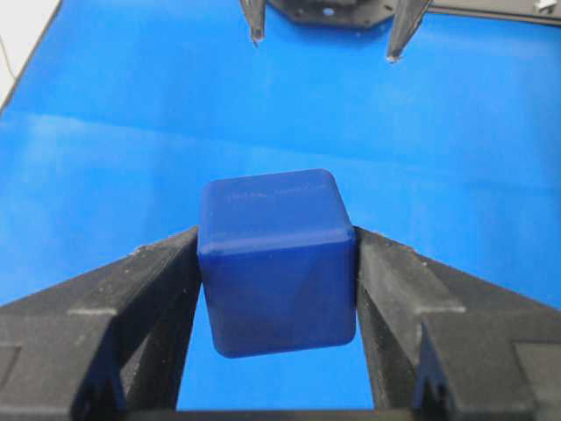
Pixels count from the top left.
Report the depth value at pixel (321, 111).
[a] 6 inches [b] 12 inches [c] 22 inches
[c] 22 inches
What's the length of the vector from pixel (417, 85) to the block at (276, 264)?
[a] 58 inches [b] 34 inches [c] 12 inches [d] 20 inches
[d] 20 inches
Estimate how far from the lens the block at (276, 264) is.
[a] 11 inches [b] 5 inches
[b] 5 inches
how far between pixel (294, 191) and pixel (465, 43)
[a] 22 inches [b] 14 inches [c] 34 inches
[a] 22 inches
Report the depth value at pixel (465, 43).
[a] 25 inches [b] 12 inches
[a] 25 inches
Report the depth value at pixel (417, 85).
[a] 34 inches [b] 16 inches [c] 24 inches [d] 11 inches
[c] 24 inches
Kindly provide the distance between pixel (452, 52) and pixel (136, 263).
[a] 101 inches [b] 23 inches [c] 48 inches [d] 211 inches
[b] 23 inches
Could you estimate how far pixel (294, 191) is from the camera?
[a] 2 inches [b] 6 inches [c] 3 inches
[b] 6 inches
